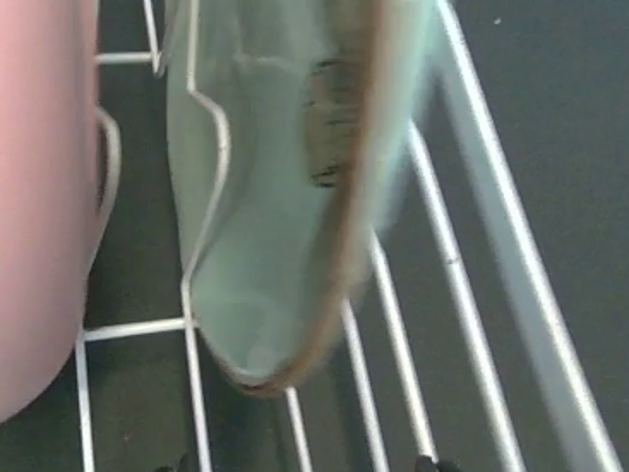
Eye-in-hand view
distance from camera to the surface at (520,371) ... 244 millimeters
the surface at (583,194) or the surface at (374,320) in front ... the surface at (374,320)
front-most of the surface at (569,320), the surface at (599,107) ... the surface at (569,320)
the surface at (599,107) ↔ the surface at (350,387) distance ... 182 millimeters
